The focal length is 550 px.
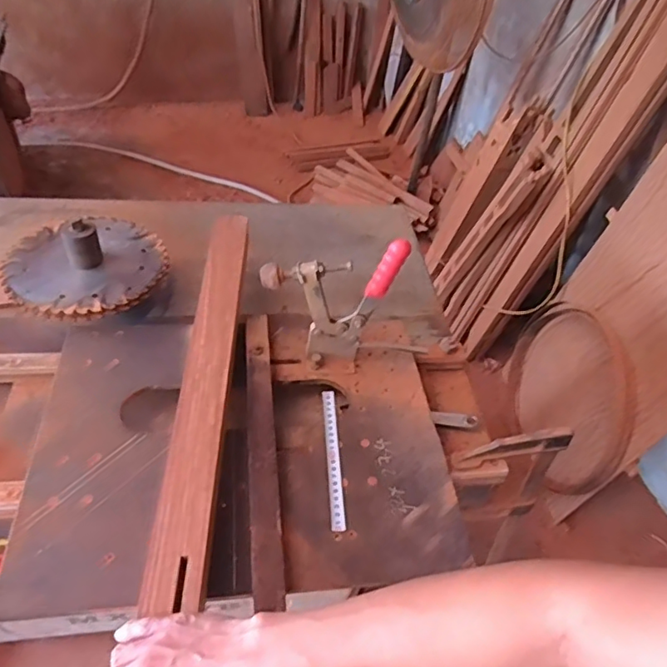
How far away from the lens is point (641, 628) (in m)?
0.289

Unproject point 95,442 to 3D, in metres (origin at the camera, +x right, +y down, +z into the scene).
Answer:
(-0.292, 0.134, 0.675)

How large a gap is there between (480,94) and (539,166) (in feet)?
3.078

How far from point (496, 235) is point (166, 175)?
1.583 m

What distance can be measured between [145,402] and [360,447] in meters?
0.289

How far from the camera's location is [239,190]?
255.4 cm

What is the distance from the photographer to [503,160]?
181.3 centimetres

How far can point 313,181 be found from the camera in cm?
249.8

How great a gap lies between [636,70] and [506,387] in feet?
3.313

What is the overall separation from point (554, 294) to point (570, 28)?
839 mm

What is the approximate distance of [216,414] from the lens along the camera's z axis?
0.652 metres

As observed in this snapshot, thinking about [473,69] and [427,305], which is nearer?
[427,305]

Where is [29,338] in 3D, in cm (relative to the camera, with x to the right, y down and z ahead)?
(-46.9, 0.8, 85.0)

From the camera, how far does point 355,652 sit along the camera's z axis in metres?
0.387

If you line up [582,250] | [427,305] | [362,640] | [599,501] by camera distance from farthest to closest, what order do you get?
[582,250]
[599,501]
[427,305]
[362,640]

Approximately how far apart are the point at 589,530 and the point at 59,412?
4.715 ft

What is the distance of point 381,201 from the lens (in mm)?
2342

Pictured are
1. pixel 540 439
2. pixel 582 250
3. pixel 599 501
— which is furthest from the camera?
pixel 582 250

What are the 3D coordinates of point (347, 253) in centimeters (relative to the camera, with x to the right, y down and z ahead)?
(2.6, -15.0, 103.1)

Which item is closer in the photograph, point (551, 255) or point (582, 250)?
point (551, 255)

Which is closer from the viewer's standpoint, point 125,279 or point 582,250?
point 125,279

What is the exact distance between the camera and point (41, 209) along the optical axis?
3.548 feet
